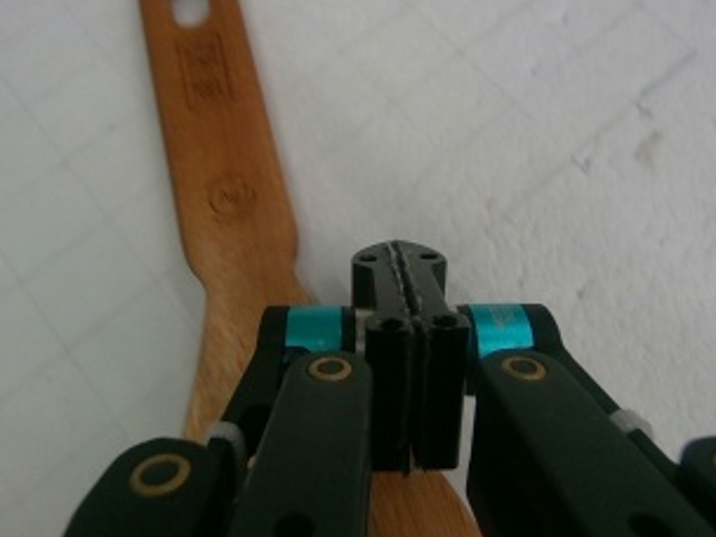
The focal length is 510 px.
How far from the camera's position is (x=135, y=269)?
115 millimetres

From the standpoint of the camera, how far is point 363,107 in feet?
0.423

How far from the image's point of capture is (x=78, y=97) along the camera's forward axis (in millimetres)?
126

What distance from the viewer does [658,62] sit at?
0.136m

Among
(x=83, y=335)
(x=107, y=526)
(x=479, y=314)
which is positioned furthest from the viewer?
(x=83, y=335)

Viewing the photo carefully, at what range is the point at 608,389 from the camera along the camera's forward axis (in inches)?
4.44

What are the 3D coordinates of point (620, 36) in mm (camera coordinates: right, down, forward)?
(70, -62, 138)

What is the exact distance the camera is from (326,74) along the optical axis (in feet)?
0.430

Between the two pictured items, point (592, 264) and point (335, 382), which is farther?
point (592, 264)

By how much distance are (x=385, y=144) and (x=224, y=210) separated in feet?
0.138

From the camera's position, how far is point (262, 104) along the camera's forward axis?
126 millimetres

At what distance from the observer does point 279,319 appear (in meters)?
0.078

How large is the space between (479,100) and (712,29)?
69 millimetres

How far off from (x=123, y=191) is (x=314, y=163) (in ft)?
0.151

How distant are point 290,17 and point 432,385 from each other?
108 mm

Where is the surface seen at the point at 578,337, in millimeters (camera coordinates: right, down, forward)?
(49, 15, 115)

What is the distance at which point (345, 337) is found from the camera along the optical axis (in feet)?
0.247

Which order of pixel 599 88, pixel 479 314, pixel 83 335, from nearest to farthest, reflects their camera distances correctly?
pixel 479 314
pixel 83 335
pixel 599 88

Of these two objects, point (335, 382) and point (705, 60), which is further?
point (705, 60)

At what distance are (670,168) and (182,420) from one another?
129 millimetres

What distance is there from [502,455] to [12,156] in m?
0.128

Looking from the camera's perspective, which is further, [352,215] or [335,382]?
[352,215]

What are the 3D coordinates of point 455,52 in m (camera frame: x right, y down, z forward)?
(0.025, -0.056, 0.134)
